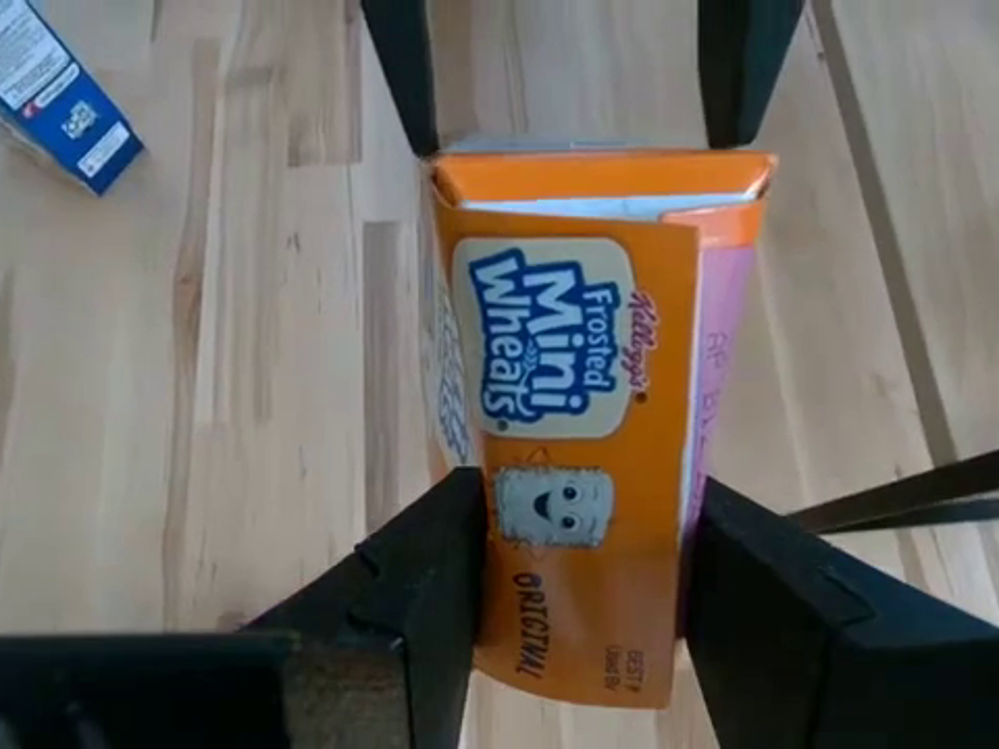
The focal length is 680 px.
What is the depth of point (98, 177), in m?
0.38
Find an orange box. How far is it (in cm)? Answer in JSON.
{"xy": [590, 263], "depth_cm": 7.4}
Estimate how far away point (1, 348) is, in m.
0.36
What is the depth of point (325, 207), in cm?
39.0
